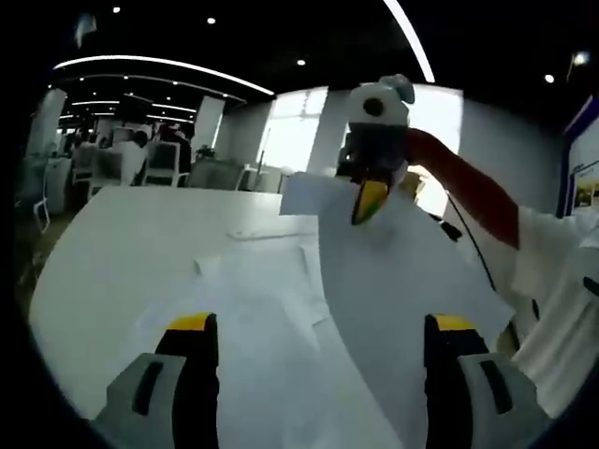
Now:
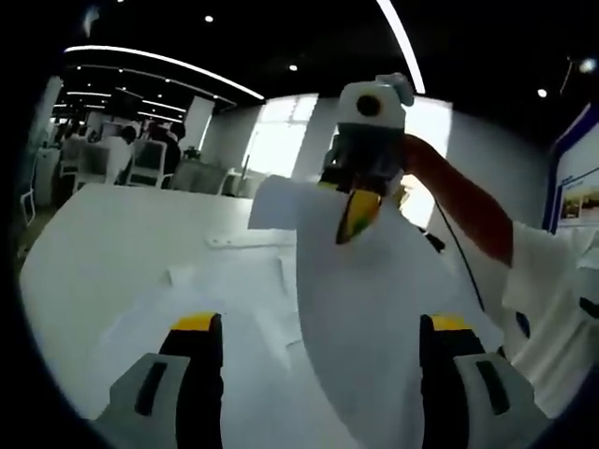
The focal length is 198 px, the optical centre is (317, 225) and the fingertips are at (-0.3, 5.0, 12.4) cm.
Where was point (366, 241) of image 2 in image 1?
[378, 224]
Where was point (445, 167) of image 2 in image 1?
[453, 155]
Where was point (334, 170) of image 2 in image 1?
[348, 164]
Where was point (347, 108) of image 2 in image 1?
[355, 109]
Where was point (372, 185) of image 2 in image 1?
[382, 176]
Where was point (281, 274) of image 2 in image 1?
[304, 261]
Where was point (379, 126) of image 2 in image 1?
[384, 124]
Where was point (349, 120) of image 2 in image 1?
[358, 120]
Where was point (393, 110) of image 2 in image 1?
[396, 110]
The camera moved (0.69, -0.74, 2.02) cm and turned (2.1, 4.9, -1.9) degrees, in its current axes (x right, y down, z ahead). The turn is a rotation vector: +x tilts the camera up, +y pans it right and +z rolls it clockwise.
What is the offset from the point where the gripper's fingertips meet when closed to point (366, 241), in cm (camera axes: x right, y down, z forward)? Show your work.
Match in image 1: (378, 224)
Lens distortion: small
Corrected for the turn = (378, 224) rotated by (-2.1, -4.9, 1.9) degrees = (360, 233)
Shift in y = 233 - 241 = -8 px, too small to triangulate
Estimated depth ≈ 16.3 cm
Right of the camera ≈ 4.2 cm
Down from the camera ≈ 1.4 cm
From the fingertips = (right, down, depth) - fingertips = (4.2, 1.4, 16.3) - (-0.3, 5.0, 12.4) = (4.5, -3.6, 3.9) cm
Is that point where the fingertips would close? no
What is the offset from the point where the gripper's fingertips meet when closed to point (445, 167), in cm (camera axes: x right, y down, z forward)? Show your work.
Match in image 1: (453, 155)
Lens distortion: too large to triangulate
Estimated depth ≈ 24.6 cm
Right of the camera ≈ 19.4 cm
Down from the camera ≈ -8.7 cm
From the fingertips = (right, down, depth) - fingertips = (19.4, -8.7, 24.6) - (-0.3, 5.0, 12.4) = (19.7, -13.7, 12.2) cm
Is that point where the fingertips would close? no
